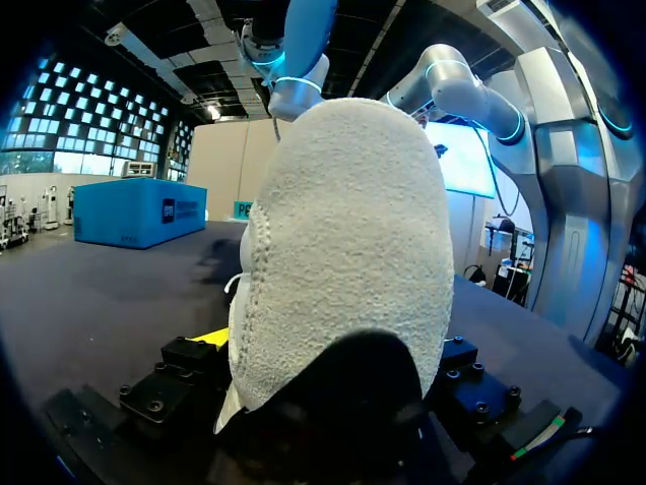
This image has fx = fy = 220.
Operator: Pick the farther one: the point at 320,191 or the point at 177,307.
Robot: the point at 177,307
Operator: Measure the point at 427,268 to the point at 163,217, straight line.
Robot: 19.9 in
Operator: Can you tell if the point at 231,119 is more than 470 in away from the camera? Reply YES or NO.
Robot: NO
Operator: For this image, is the camera closer to the point at 166,219 or not, when compared with the point at 427,268? Reply YES or NO.
Robot: NO
Operator: Please report the distance between the lens and the point at 182,178.
Robot: 215.8 in
Operator: Checking: how far is the point at 163,217 from my camera right now?
Robot: 14.9 in
